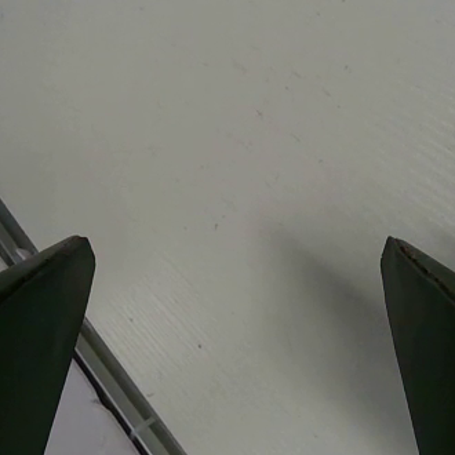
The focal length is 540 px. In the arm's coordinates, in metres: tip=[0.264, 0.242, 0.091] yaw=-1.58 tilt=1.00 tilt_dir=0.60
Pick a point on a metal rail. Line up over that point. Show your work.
Metal rail: at (116, 389)
Where the gripper would land: (379, 215)
Error right in the image ≈ -0.186 m
Error up in the image ≈ -0.137 m
Image right, in the arm's axes = (cos(yaw), sin(yaw)) = (cos(-1.58), sin(-1.58)) = (-0.009, -1.000)
Image up, in the arm's axes = (-sin(yaw), cos(yaw)) = (1.000, -0.009)
Move = error right × image right + error up × image up = -0.186 × (-0.009, -1.000) + (-0.137) × (1.000, -0.009) = (-0.135, 0.187) m
Target = tip + move = (0.264, 0.242) + (-0.135, 0.187) = (0.129, 0.429) m
Length of the move = √((-0.135)² + 0.187²) = 0.231 m
Lined up already (within 0.02 m)? 0.231 ≥ 0.02, so no
